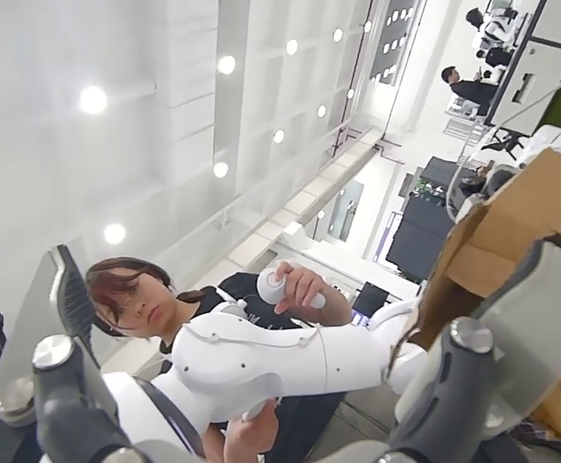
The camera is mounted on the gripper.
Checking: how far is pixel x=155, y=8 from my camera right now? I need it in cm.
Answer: 358.4 cm.
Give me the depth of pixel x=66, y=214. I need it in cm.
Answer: Depth: 368.2 cm.
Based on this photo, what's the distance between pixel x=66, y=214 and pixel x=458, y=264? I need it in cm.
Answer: Roughly 417.5 cm.
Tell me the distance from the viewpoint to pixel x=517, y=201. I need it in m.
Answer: Somewhere near 0.139 m.
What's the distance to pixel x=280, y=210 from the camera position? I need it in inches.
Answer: It's 237.2 in away.
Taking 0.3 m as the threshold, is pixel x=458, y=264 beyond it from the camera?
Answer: no
